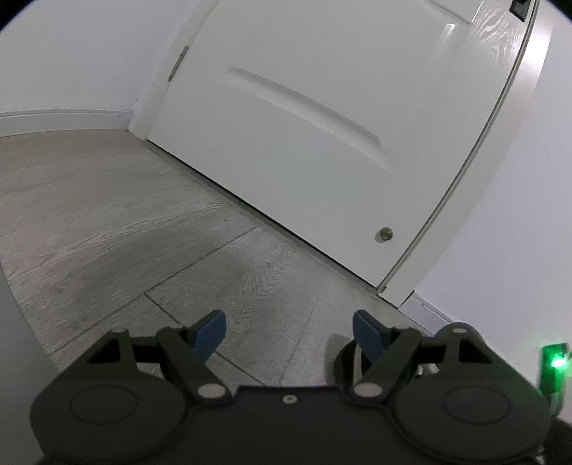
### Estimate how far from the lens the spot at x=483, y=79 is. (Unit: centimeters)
It's 39.8 cm away.

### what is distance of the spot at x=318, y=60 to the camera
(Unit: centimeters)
Roughly 50.7 cm from the viewpoint.

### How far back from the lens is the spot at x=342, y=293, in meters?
That's 0.560 m.

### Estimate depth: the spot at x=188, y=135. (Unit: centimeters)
Approximately 66.3 cm.

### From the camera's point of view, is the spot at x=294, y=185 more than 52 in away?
no

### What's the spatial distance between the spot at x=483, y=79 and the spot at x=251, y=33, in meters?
About 0.587 m, straight-line.

